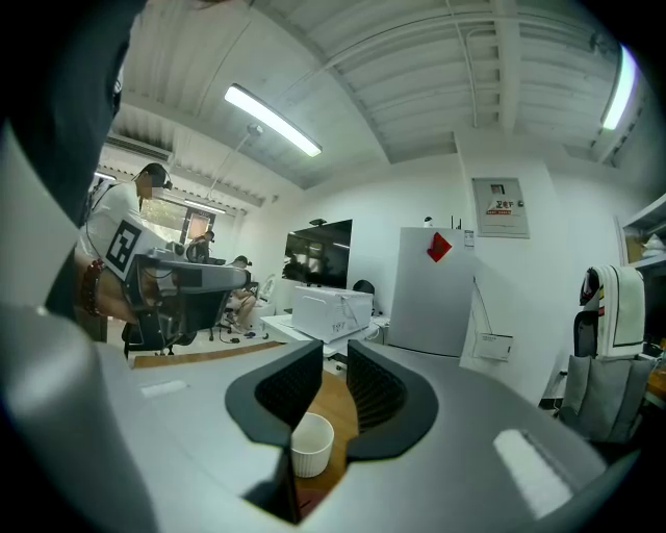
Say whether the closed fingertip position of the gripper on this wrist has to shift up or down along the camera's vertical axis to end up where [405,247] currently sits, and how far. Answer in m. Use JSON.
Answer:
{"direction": "up", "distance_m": 0.162}

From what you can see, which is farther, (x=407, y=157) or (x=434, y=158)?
(x=407, y=157)

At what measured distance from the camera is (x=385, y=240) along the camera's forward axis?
174.9 centimetres

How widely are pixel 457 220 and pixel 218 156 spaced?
373.3 centimetres

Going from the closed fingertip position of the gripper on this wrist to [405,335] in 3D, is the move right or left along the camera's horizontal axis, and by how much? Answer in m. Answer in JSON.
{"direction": "right", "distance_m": 0.477}

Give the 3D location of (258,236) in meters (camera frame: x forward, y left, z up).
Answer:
(3.622, 1.899, 0.649)

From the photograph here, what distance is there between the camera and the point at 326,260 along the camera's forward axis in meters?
1.67

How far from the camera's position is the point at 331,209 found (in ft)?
7.66

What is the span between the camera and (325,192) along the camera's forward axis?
2492 mm

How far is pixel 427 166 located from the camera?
5.022ft

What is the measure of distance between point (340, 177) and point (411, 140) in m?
1.19

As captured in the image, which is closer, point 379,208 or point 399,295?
point 399,295

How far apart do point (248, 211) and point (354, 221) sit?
3.91 m

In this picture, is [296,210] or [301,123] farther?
[296,210]

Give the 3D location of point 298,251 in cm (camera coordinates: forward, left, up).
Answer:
(205.7, 49.7, 15.5)

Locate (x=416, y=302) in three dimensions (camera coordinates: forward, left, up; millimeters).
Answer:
(942, -535, -259)

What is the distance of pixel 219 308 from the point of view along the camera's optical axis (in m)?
0.17

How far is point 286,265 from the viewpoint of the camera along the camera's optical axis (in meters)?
2.20

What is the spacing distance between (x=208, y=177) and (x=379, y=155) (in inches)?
140.33

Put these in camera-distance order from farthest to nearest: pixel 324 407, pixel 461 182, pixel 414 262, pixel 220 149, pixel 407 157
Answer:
pixel 220 149
pixel 407 157
pixel 461 182
pixel 414 262
pixel 324 407

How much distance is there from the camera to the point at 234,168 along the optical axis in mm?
2468

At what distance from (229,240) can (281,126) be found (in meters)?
3.96

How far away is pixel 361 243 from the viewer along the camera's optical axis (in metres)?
1.94

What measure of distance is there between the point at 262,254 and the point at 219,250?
72.60 inches

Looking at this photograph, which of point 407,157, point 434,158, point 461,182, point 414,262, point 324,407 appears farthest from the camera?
point 407,157

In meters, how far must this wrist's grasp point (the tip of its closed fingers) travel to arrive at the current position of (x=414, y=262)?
1.03

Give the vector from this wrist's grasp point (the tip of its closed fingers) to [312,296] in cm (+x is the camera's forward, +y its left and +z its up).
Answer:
(68.4, 10.9, -11.8)
